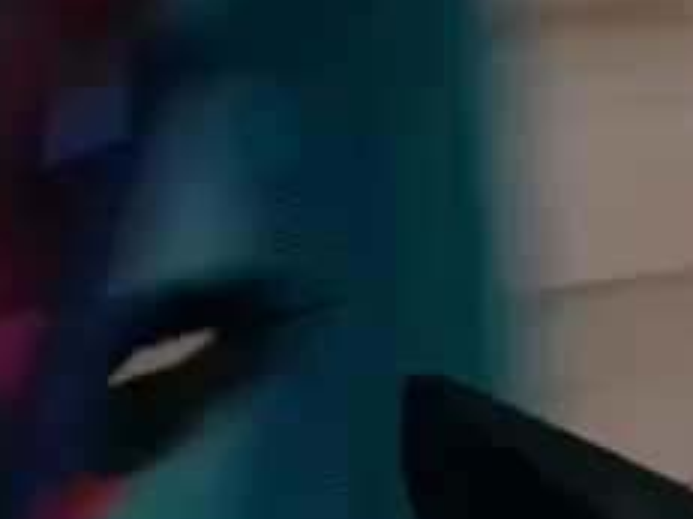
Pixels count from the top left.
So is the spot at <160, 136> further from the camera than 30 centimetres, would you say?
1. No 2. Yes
1

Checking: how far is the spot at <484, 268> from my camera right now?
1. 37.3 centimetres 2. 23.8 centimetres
2

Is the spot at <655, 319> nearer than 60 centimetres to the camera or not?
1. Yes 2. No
1

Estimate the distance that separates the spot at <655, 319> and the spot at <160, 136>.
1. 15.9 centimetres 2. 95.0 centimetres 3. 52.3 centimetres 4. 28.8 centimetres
1

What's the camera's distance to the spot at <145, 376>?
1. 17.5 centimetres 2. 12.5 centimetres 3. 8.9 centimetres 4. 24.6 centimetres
4

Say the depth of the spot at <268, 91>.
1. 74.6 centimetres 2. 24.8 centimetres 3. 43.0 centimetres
2

